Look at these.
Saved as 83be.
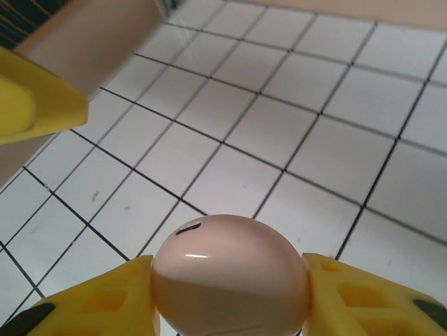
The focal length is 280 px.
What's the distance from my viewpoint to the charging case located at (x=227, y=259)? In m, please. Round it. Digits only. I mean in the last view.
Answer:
0.07
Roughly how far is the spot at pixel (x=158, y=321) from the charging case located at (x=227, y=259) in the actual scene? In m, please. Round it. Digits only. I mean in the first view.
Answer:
0.03
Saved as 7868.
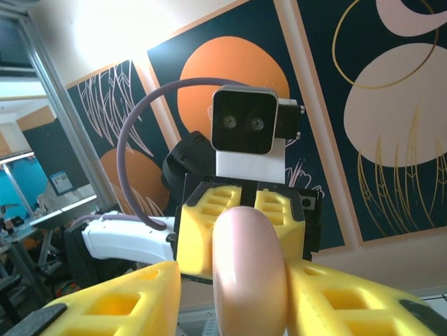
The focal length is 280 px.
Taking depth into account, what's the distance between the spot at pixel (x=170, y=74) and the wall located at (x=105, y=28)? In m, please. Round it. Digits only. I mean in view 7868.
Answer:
0.20
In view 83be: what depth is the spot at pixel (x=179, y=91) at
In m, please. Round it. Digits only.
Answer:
0.47
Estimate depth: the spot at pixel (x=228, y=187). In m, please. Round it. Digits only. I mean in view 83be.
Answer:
0.36
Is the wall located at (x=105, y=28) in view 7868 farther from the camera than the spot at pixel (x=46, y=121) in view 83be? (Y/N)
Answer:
Y.
